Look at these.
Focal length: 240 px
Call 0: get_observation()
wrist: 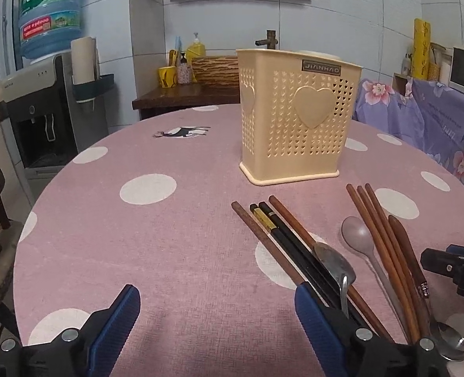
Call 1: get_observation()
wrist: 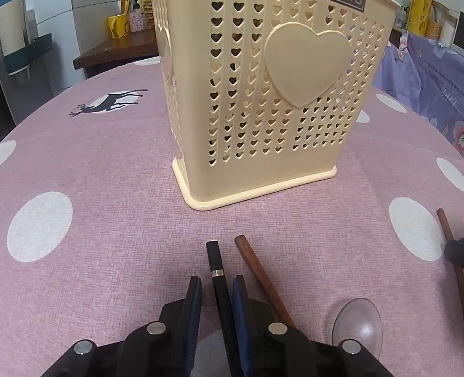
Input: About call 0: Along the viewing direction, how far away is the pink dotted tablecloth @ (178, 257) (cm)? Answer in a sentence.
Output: It's about 18.9 cm away.
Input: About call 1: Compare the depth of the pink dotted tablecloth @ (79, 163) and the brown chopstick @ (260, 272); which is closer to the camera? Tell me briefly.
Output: The brown chopstick, by the look of it.
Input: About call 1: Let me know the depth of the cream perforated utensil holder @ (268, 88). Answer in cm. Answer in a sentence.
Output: It's roughly 11.5 cm from the lens.
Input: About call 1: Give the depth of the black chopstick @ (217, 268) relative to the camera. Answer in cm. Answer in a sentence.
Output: I'd estimate 12.9 cm.
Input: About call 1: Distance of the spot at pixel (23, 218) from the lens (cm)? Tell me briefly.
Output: 14.6 cm from the camera.
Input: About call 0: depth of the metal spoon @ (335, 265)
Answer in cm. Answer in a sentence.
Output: It's roughly 16.8 cm from the lens.
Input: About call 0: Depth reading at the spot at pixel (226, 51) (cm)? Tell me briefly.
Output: 112.0 cm, roughly.
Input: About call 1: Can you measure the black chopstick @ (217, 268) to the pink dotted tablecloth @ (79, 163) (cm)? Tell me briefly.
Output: Somewhere around 16.6 cm.
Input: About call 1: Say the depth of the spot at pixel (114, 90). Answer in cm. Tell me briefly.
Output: Around 31.3 cm.
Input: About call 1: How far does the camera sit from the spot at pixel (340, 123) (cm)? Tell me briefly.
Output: 15.6 cm from the camera.
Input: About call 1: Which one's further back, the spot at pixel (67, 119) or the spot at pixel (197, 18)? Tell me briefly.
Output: The spot at pixel (67, 119), by depth.
